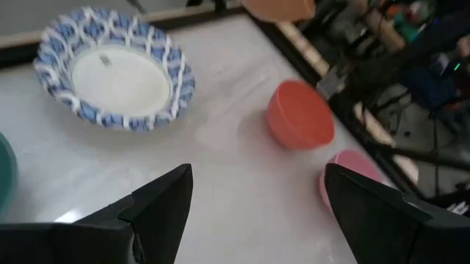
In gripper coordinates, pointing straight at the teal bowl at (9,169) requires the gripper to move down.
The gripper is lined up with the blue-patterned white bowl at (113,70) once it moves 202mm left and 23mm up.
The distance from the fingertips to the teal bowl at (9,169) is 225mm.
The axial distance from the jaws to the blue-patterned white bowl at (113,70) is 279mm.
